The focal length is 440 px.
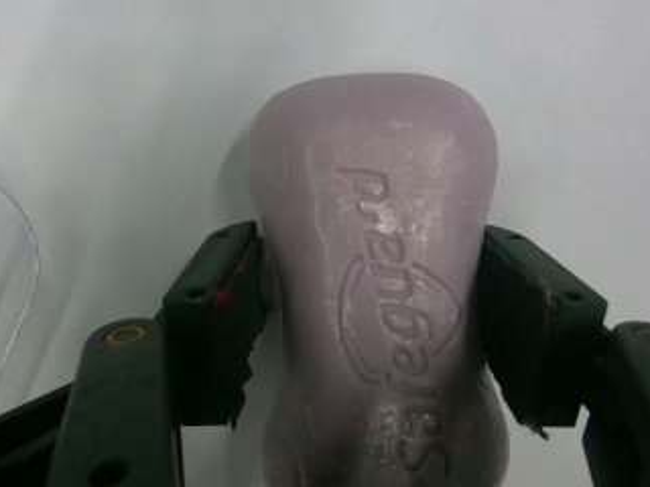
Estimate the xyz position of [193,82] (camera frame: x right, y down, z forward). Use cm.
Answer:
(-3.2, -4.0, 10.8)

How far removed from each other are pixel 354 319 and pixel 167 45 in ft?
0.268

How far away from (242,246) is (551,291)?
55mm

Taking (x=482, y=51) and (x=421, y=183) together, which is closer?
(x=421, y=183)

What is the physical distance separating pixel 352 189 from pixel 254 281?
0.027 m

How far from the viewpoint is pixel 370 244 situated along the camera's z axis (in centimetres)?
7.8

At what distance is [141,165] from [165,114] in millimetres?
14

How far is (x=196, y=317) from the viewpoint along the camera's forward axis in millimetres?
68

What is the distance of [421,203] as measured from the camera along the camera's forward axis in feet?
0.256

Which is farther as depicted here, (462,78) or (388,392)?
(462,78)

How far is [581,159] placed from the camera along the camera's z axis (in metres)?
0.115

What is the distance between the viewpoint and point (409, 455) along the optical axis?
0.078 m

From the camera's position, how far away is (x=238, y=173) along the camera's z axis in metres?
0.109

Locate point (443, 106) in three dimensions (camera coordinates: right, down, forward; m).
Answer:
(0.022, -0.025, 0.080)

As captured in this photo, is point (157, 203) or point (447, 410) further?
point (157, 203)

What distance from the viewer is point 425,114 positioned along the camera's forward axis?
7.9cm

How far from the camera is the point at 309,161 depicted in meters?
0.078

